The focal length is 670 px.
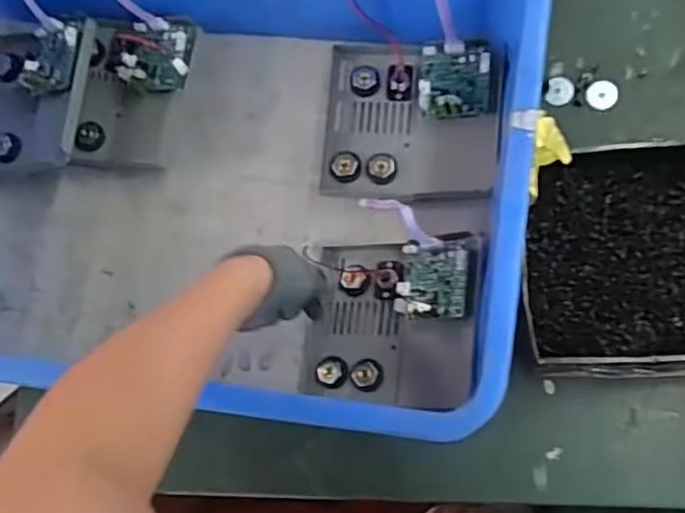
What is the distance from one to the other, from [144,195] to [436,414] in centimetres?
42.9

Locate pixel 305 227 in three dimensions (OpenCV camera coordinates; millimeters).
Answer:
(-36, -24, 701)

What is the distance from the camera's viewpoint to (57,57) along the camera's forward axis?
723mm

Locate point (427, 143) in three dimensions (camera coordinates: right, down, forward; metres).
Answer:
(0.085, -0.106, 0.681)

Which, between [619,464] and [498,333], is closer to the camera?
[498,333]

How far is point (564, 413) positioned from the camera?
0.61 m

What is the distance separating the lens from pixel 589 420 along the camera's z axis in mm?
610

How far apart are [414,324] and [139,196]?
327mm

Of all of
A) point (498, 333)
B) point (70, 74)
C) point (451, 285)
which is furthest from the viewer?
point (70, 74)

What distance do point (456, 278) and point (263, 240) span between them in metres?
0.22

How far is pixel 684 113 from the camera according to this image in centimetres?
67.6

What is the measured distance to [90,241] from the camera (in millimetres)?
729

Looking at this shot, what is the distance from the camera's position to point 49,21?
2.424 ft

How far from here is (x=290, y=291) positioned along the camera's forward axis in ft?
1.87

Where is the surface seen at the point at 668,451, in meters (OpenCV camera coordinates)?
(0.309, 0.184, 0.592)

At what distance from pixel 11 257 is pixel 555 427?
581 mm

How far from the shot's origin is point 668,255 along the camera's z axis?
588 millimetres

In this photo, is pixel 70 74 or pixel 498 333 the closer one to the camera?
pixel 498 333

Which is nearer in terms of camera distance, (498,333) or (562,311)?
(498,333)

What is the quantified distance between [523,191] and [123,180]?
0.44m

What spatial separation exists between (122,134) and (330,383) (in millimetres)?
346

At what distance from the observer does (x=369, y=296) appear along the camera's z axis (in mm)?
646

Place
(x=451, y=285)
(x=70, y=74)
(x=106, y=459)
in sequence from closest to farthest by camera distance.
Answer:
(x=106, y=459) < (x=451, y=285) < (x=70, y=74)
